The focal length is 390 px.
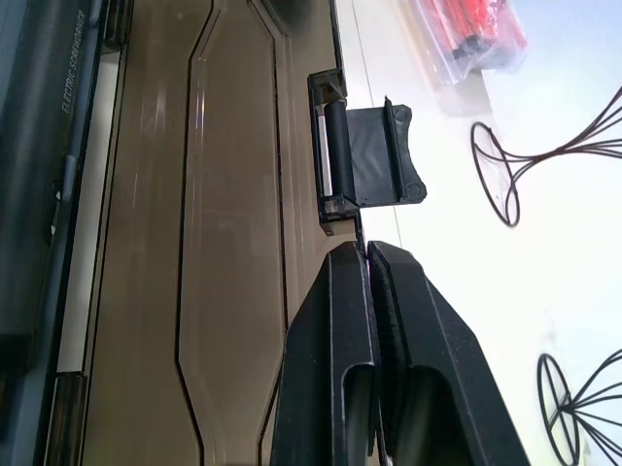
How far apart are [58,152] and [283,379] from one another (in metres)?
0.116

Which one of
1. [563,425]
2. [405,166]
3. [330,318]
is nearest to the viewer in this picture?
[330,318]

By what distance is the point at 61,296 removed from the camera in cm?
12.7

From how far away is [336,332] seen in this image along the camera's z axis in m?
0.064

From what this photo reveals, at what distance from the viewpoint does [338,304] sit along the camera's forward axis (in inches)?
2.72

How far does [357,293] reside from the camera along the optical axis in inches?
2.79

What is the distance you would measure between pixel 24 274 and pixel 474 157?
44.2 centimetres

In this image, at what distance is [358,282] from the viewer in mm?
74

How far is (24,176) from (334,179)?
99 millimetres

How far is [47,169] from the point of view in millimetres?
125

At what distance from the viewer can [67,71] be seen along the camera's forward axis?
138 mm

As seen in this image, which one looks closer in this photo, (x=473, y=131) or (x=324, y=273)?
(x=324, y=273)

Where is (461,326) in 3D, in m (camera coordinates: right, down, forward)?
(0.028, 0.017, 0.068)

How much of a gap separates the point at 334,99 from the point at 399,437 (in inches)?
3.62

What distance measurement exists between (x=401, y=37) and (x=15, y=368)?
43.8 cm

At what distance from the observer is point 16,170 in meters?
0.122

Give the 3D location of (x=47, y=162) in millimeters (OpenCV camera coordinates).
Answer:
(-86, -23, 125)

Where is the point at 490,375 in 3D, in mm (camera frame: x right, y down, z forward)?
(30, 23, 61)

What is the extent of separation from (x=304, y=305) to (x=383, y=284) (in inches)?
0.61

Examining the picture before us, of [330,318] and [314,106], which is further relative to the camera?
[314,106]

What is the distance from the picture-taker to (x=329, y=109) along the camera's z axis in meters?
0.114

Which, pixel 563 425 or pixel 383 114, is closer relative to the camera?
pixel 383 114

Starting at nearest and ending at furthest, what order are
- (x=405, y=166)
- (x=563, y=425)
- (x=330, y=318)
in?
1. (x=330, y=318)
2. (x=405, y=166)
3. (x=563, y=425)
